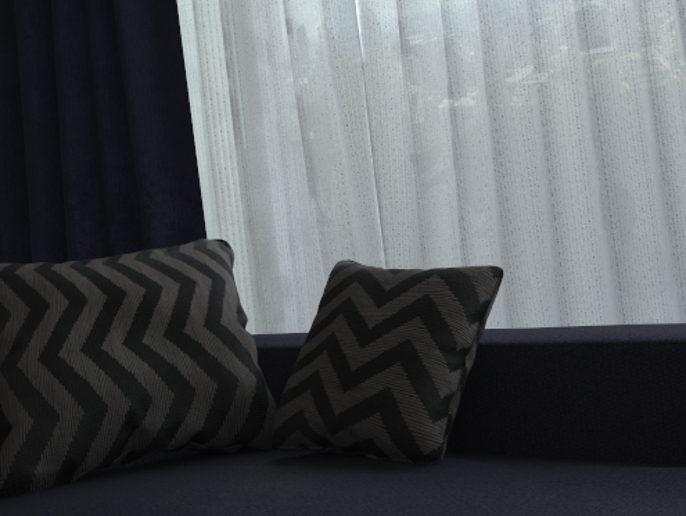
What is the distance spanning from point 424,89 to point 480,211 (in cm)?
34

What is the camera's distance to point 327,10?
128 inches

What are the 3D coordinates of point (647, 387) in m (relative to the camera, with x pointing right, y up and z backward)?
(0.52, -0.22, -2.12)

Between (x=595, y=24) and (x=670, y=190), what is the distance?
41cm

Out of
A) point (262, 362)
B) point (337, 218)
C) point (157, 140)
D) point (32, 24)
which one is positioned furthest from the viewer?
point (32, 24)

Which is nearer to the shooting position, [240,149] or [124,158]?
[240,149]

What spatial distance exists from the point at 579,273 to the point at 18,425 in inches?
51.7

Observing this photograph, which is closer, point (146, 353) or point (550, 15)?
point (146, 353)

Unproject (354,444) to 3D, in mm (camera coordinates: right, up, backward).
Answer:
(20, -329, -2259)

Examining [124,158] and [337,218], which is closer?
[337,218]

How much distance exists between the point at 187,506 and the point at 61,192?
6.94 feet

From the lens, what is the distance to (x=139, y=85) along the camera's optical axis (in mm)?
3613

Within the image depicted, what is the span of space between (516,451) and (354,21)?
1359mm

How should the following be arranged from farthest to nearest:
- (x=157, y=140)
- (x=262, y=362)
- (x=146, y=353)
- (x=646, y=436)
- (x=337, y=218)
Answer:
1. (x=157, y=140)
2. (x=337, y=218)
3. (x=262, y=362)
4. (x=146, y=353)
5. (x=646, y=436)

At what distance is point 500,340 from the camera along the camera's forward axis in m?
2.30

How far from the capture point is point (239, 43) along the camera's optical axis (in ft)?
11.3

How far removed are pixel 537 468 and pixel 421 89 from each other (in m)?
1.25

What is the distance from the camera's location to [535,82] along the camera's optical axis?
289 cm

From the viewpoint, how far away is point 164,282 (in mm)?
2561

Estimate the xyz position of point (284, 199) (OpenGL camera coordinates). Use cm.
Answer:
(-16, 16, -340)

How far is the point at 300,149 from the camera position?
3.40m

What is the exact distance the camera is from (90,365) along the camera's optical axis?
2.42 meters

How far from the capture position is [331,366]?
2.33 metres
